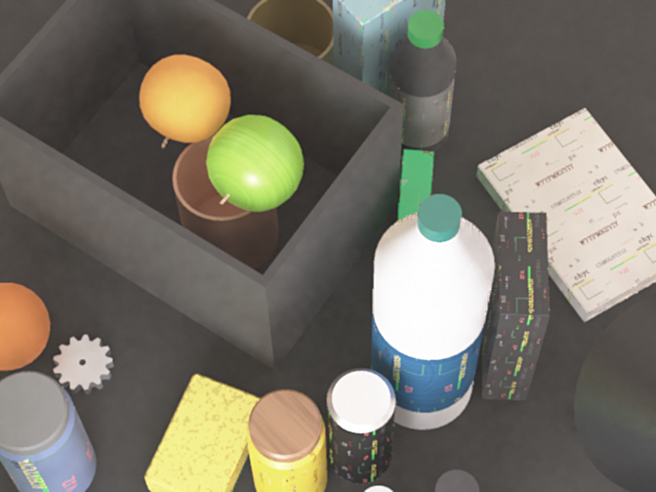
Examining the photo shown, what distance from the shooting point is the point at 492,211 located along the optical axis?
141.4cm

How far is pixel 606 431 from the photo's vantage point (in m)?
0.91

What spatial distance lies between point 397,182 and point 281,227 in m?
0.12

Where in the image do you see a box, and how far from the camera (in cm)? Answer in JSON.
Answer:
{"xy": [515, 306], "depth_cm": 117.5}

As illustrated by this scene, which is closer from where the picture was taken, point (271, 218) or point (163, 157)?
point (271, 218)

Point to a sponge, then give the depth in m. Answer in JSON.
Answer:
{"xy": [204, 440], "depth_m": 1.277}

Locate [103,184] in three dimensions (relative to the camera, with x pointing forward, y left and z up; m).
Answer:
(1.237, 0.181, 0.050)

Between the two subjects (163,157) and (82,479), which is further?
(163,157)

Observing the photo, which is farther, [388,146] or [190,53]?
[190,53]

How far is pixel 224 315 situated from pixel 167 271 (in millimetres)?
61

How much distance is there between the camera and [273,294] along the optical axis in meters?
1.22

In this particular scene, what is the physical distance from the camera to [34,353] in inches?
51.87

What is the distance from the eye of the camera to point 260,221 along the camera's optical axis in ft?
4.33

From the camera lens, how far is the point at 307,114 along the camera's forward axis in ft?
4.48

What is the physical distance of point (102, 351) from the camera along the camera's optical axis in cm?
134.3

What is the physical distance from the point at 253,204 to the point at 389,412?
8.09 inches

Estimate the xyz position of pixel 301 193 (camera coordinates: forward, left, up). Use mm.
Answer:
(1421, 25, 48)

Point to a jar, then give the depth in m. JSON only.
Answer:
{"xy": [38, 434], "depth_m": 1.173}

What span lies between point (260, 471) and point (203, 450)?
8.0 cm

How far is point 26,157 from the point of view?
50.61 inches

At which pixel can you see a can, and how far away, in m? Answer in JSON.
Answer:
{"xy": [360, 425], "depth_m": 1.179}
